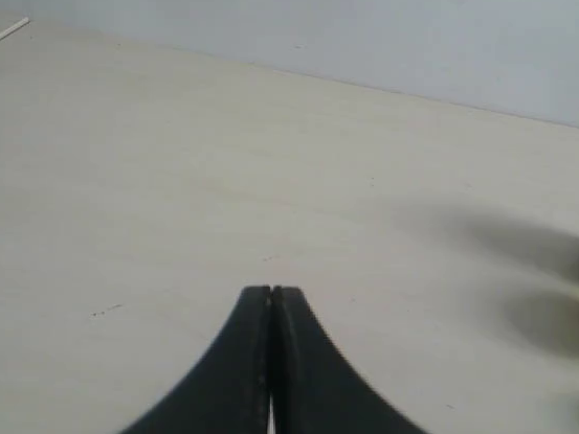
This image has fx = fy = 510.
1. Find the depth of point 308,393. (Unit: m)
0.076 meters
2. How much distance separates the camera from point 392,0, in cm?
58.7 centimeters
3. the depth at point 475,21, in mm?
589 millimeters
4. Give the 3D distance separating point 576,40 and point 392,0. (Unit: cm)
21.1 centimeters
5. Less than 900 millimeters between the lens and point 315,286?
Yes
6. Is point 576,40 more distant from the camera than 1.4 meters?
No
